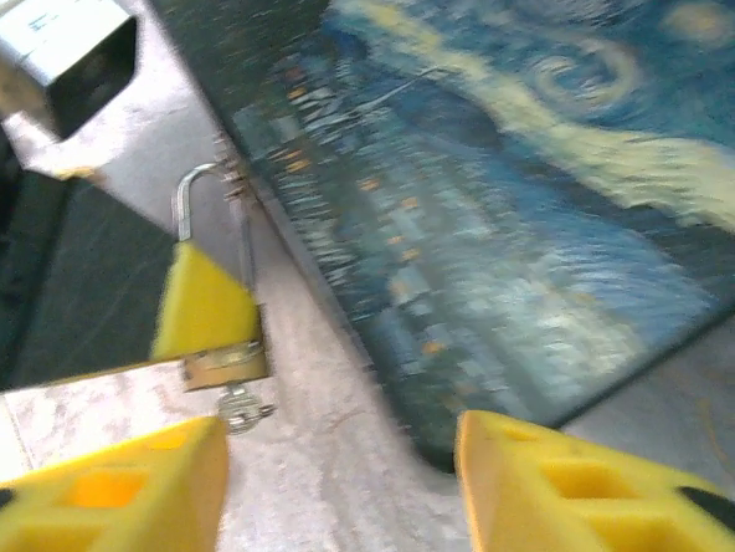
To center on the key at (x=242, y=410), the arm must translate left.
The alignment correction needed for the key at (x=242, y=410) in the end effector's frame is 33 mm left and 43 mm down.
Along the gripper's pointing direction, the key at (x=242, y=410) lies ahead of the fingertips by 51 mm.
